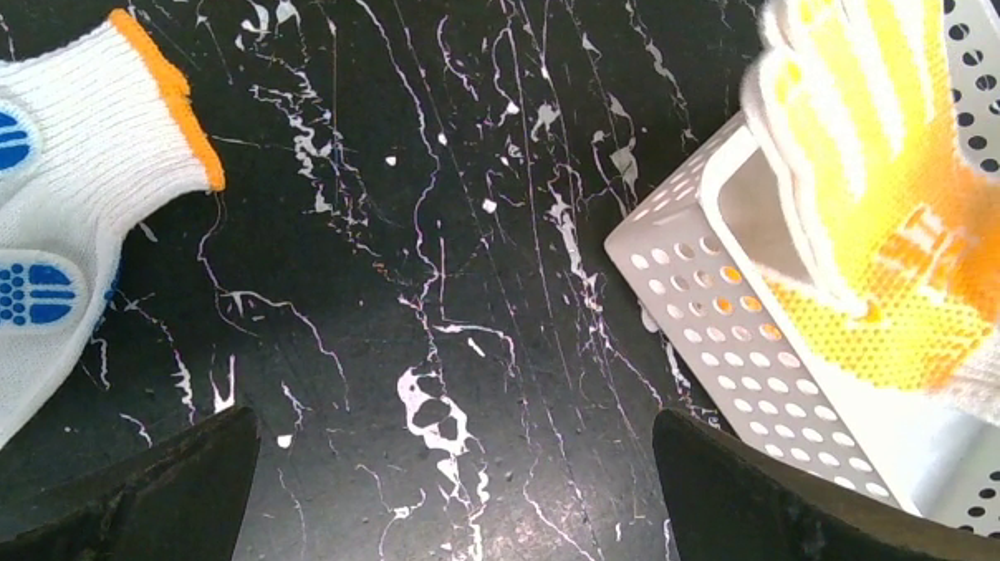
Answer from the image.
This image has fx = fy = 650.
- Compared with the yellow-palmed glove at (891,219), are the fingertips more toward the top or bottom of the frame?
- bottom
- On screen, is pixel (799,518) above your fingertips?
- no
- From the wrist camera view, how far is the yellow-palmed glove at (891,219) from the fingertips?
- about 23 centimeters
